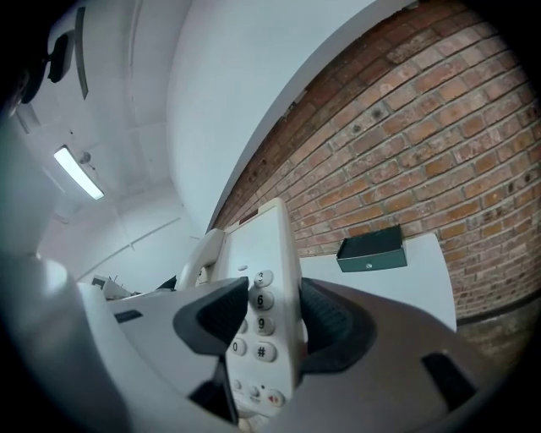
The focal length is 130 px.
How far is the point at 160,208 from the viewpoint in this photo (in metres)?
2.456

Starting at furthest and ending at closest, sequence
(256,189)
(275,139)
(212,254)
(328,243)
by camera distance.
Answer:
(256,189), (328,243), (275,139), (212,254)

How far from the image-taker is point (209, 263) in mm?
149

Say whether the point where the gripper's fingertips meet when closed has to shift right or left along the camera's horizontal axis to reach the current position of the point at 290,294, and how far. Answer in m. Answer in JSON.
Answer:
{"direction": "right", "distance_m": 0.021}

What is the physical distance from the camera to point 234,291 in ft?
0.273

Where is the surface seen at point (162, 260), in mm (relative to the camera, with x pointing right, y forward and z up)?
(-2410, 2234, -966)

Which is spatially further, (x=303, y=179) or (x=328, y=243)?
(x=328, y=243)

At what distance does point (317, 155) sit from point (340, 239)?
40.8cm

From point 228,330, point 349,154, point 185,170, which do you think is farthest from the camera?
point 185,170

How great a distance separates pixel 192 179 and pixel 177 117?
72.9 centimetres

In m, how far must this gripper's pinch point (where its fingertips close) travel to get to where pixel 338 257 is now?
0.461

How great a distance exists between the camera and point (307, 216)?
0.662 metres

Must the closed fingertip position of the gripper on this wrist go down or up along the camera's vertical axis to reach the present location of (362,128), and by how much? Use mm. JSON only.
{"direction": "up", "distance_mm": 350}

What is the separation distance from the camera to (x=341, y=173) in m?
0.453

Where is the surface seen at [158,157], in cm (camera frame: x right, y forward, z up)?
(-223.7, 189.7, 115.7)

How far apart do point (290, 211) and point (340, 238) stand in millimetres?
306

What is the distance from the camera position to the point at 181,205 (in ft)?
8.944

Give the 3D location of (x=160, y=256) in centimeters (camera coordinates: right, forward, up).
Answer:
(-246.9, 222.4, -89.3)

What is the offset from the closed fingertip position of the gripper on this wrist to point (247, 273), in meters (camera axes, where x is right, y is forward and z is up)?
(-0.017, 0.013, -0.004)

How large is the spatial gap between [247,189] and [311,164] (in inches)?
21.52

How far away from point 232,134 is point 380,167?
65.3 centimetres

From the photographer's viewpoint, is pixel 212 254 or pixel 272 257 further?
pixel 212 254

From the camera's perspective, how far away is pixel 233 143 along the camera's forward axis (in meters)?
0.579

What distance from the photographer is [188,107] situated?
72.4cm

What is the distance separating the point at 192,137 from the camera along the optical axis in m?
0.879

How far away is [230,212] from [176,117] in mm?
1250
